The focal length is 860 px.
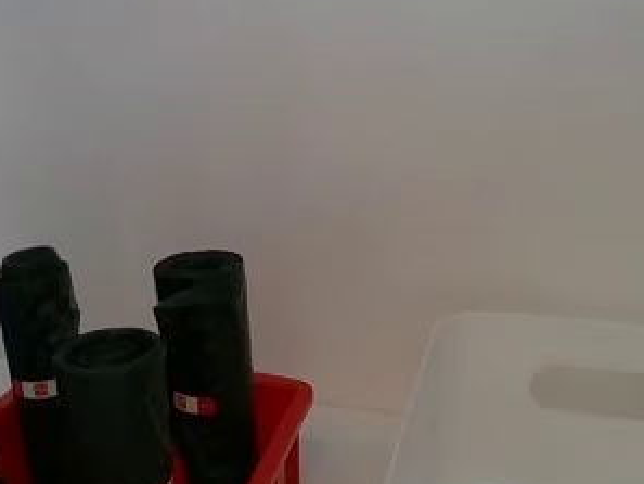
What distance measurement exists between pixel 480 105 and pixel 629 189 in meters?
0.102

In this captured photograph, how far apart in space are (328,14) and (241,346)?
0.212 meters

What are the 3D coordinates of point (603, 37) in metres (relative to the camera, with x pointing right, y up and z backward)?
(0.158, 0.114, -0.487)

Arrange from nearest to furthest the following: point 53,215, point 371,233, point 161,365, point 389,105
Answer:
1. point 161,365
2. point 389,105
3. point 371,233
4. point 53,215

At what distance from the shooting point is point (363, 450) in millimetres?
570

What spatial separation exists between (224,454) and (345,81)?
0.779ft

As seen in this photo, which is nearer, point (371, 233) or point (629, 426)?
point (629, 426)

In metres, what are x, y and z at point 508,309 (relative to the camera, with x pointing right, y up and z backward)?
(0.123, -0.045, -0.566)

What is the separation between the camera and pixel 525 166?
526 mm

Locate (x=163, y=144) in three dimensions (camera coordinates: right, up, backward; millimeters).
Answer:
(-108, 66, -583)

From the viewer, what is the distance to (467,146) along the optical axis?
530 mm

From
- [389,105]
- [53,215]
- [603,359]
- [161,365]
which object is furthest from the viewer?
[53,215]

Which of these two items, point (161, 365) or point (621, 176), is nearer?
point (161, 365)

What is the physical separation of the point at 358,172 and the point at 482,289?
0.112 meters

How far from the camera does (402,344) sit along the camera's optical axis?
597 millimetres

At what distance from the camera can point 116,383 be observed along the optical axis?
0.339 meters

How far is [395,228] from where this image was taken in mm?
564

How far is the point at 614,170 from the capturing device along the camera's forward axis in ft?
1.683

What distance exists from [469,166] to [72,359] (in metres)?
0.284

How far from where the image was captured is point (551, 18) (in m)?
0.490

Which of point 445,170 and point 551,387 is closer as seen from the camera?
point 551,387

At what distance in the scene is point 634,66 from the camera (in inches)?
19.20

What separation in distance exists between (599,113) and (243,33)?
22.0 centimetres
